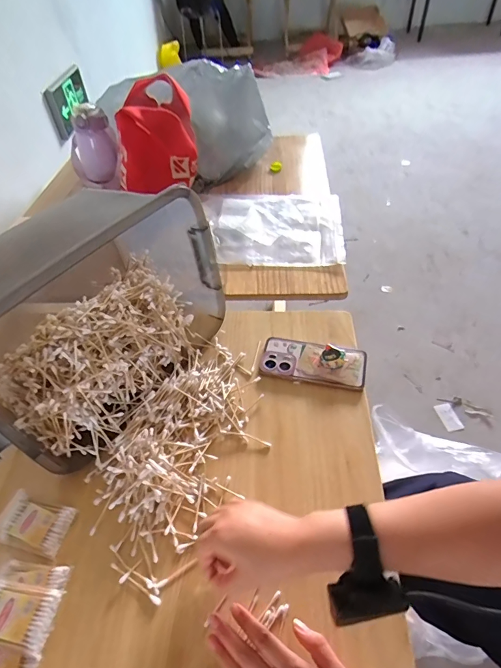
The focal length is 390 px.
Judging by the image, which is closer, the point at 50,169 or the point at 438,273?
the point at 50,169

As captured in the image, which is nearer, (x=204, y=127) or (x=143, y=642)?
(x=143, y=642)

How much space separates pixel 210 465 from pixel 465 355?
115.3 cm

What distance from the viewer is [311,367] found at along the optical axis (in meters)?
0.61

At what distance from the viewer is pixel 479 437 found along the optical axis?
1117 mm

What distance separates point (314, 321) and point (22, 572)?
546 millimetres

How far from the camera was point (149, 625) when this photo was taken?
0.40 meters

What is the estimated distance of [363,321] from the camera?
1.45 meters

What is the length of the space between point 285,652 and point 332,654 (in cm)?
4.6

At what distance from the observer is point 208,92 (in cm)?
108.4

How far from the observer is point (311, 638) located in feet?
1.19

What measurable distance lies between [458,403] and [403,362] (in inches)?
8.26

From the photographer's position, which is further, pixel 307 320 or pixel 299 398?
pixel 307 320

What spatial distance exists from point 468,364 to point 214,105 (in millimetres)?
1112

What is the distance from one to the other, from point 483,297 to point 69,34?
1.93 meters

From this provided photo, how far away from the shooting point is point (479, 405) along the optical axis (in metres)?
1.20

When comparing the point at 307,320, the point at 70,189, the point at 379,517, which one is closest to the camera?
the point at 379,517

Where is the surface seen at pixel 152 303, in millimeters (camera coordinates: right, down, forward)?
(-149, -44, 602)

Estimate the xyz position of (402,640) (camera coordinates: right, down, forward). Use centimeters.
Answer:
(15.6, 31.5, 37.7)

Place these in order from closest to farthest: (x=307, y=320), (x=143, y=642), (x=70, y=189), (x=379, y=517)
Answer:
1. (x=379, y=517)
2. (x=143, y=642)
3. (x=307, y=320)
4. (x=70, y=189)

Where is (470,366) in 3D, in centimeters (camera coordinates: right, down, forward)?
(73.6, 11.5, 130.8)

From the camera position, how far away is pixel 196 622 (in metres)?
0.39

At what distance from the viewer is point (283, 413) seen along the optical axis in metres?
0.56
